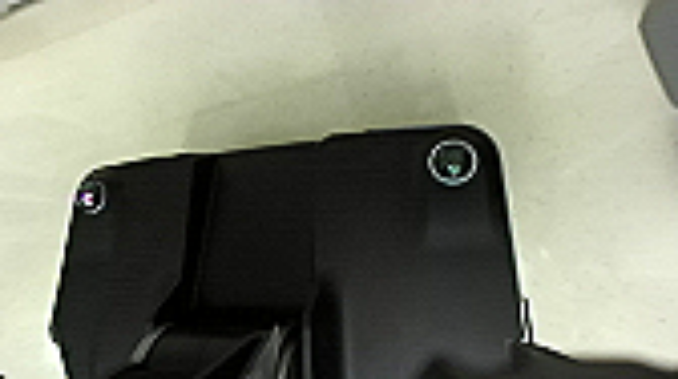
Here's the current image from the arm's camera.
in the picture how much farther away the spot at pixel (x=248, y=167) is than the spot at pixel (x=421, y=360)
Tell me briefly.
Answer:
That's about 16.3cm.
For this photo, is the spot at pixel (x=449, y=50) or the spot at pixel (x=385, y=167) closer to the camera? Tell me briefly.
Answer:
The spot at pixel (x=385, y=167), by the look of it.
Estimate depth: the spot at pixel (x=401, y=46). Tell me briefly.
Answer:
Approximately 77.6cm.
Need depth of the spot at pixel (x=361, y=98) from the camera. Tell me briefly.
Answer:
That's 78.4cm.
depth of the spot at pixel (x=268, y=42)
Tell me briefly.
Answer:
I'd say 85.9cm.
